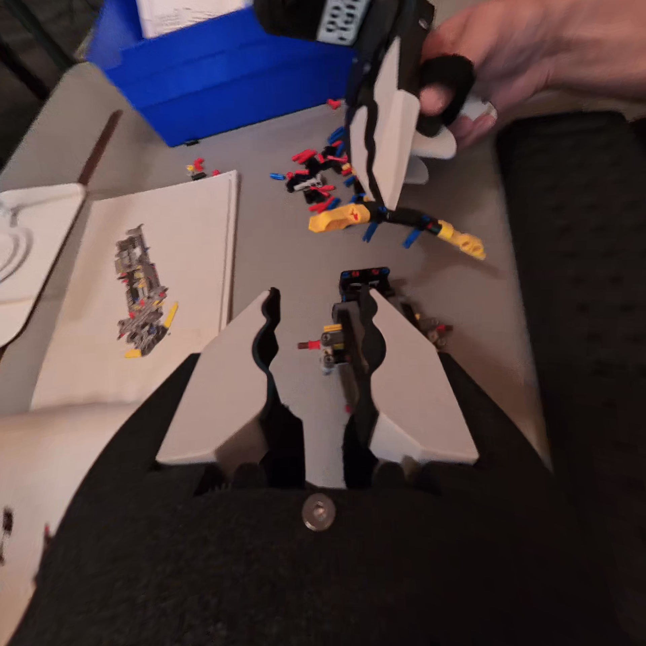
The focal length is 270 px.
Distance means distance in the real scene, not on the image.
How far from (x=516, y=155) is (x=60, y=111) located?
26.20 inches

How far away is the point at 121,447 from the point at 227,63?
0.374 metres

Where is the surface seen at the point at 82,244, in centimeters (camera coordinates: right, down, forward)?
(-28.3, -9.3, 31.9)

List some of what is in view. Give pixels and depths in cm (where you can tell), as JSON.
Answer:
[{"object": "chassis", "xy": [353, 314]}, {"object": "yellow-and-black beam", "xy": [408, 217], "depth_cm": 16.4}]

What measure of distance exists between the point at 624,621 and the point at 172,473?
22.8 cm

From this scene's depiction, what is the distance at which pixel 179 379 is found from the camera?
0.083 m

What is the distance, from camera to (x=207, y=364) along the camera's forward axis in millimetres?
88

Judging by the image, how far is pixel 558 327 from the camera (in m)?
0.186

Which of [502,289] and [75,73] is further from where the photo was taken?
[75,73]

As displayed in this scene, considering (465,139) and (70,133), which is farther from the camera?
(70,133)

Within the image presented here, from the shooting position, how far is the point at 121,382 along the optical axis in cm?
24.5

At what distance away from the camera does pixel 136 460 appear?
0.062 metres

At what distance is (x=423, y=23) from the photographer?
0.153 meters

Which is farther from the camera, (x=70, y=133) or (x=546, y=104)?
(x=70, y=133)

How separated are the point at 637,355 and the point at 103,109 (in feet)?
2.276

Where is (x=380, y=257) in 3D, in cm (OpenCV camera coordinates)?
(5.3, -6.1, 25.0)

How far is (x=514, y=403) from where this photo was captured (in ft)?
0.626

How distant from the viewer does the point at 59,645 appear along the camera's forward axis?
3.7cm
